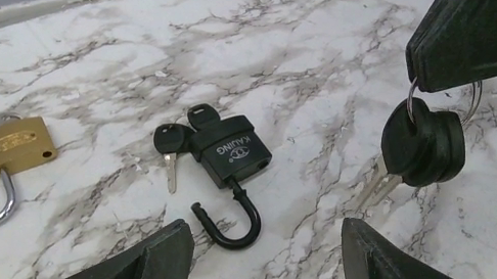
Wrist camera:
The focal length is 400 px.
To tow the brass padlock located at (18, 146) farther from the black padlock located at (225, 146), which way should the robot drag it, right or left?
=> left
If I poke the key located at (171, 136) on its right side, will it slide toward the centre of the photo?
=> no
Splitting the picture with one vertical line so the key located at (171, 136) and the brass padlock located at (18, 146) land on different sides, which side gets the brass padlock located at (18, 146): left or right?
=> left
